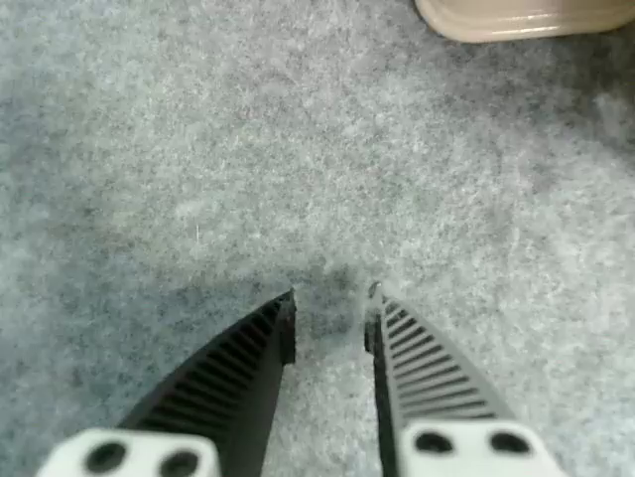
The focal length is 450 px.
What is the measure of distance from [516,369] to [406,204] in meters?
0.056

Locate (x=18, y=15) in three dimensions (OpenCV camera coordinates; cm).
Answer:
(-10.1, -7.5, 15.0)

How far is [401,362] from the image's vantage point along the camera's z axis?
0.097 meters

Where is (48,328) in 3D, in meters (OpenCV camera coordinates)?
(-0.083, 0.028, 0.140)

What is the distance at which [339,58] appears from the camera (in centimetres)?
14.0

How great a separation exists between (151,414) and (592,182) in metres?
0.130

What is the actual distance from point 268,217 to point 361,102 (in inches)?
1.78

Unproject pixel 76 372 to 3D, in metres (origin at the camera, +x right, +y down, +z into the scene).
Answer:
(-0.073, 0.041, 0.138)

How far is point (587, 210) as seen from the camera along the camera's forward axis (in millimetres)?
130

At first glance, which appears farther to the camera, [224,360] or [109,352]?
[109,352]

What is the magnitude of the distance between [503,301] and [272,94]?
93 mm

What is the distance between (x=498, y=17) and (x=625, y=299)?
88mm

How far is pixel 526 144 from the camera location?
0.133 metres

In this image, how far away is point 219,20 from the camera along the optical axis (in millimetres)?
144

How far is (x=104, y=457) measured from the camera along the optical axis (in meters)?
0.074

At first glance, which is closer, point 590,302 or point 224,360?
point 224,360

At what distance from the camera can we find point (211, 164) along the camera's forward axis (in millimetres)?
140

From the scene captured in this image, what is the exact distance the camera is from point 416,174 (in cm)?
13.5

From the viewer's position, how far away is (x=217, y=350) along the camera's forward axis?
105 millimetres

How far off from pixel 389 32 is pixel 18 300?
143mm

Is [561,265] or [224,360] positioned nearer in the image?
[224,360]
